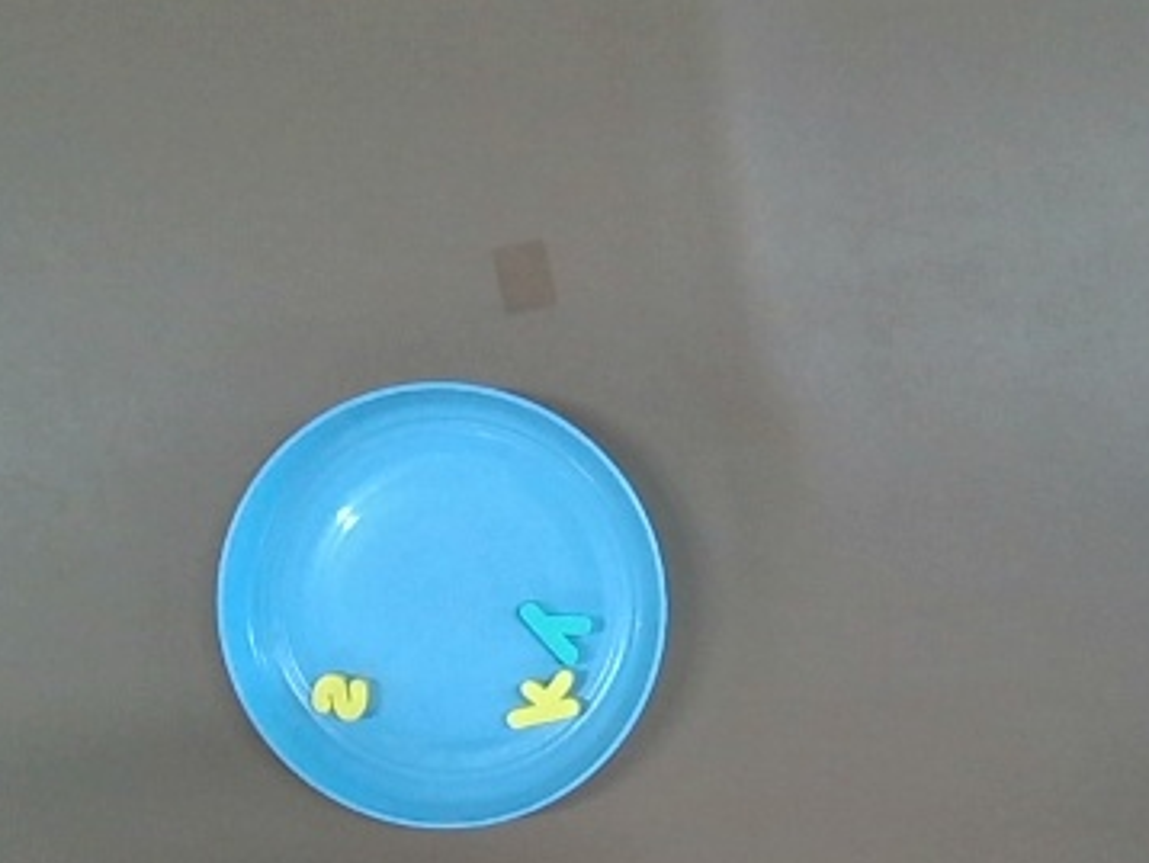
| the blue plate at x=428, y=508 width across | 19.8 centimetres |
